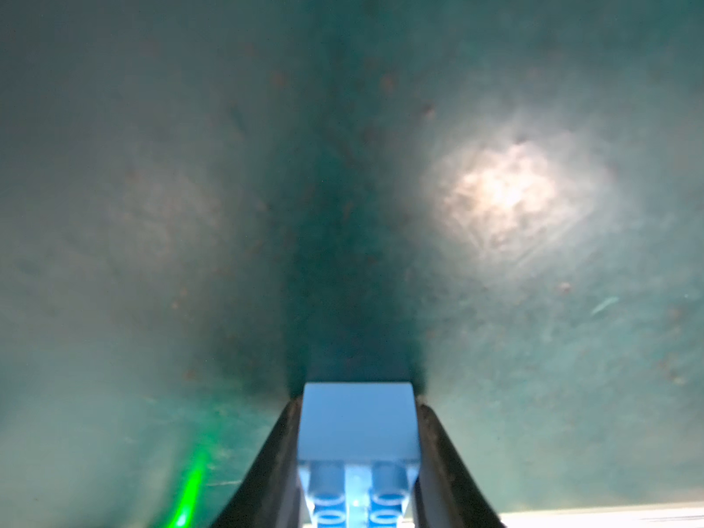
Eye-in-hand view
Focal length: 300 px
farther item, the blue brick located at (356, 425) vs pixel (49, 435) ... pixel (49, 435)
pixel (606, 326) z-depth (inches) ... 2.8
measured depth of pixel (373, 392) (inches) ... 3.2
